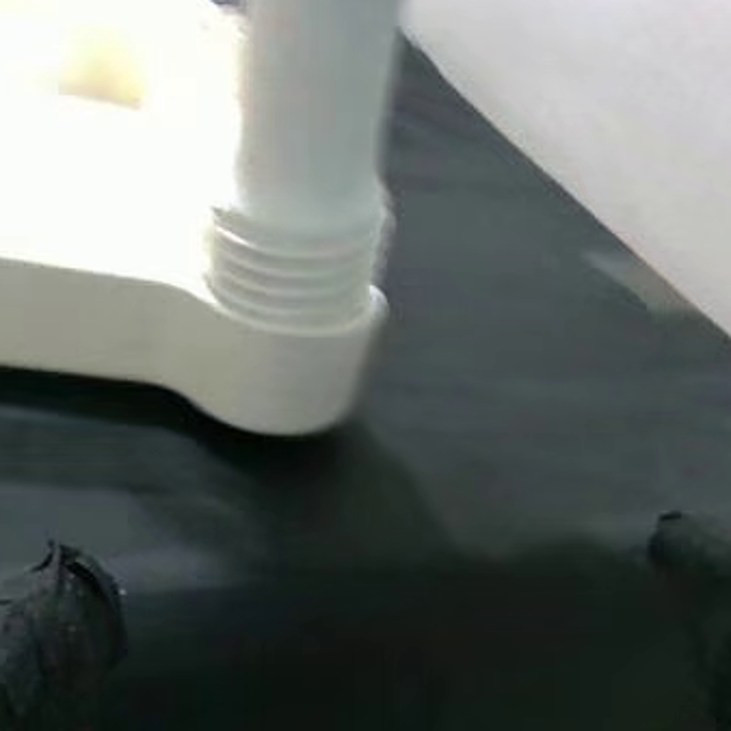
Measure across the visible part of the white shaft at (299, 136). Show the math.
True span ≈ 3.1 cm
Edges: (244, 131), (379, 145)
Apparent span = √((379 - 244)² + (145 - 131)²) = 136 px
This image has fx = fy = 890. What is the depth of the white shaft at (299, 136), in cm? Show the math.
Distance from the camera = focal length × true span / apparent span = 890 × 3.1 / 136 = 20.3 cm
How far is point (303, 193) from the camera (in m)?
0.203
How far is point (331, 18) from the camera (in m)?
0.182
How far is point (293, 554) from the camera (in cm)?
20.1
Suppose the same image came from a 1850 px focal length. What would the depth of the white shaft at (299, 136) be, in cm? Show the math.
Distance from the camera = focal length × true span / apparent span = 1850 × 3.1 / 136 = 42.2 cm
